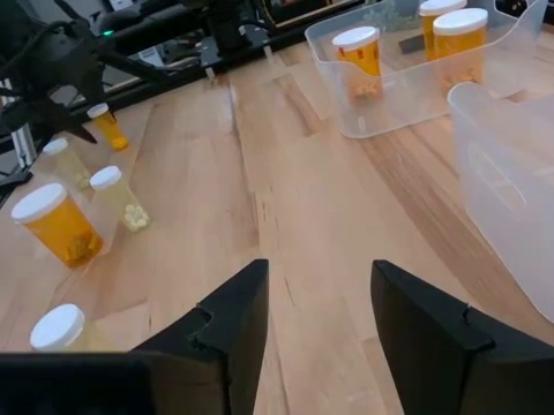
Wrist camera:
Would the white cap at (57, 329) be left of centre in a horizontally flipped copy of this image?
=> no
With x growing to the right, is centre_x minus the white cap at (57, 329)'s x greater than zero?
=> yes
If an editor dragged the two together until they overlapped, respecting occlusion by depth, which of the bottle at (109, 182) or the white cap at (57, 329) would get covered?
=> the bottle
